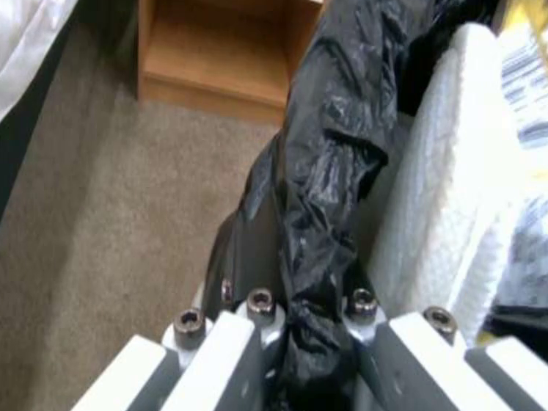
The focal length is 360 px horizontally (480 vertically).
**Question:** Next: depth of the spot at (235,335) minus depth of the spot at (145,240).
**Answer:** -61.0 cm.

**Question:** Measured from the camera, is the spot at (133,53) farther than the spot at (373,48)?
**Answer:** Yes.

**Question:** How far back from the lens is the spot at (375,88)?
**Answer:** 11.6 cm.

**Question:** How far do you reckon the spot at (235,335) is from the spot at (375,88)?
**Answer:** 7.3 cm.

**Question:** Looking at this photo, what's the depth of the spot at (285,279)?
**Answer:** 9.8 cm.

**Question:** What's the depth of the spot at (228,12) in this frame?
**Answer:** 101.7 cm.

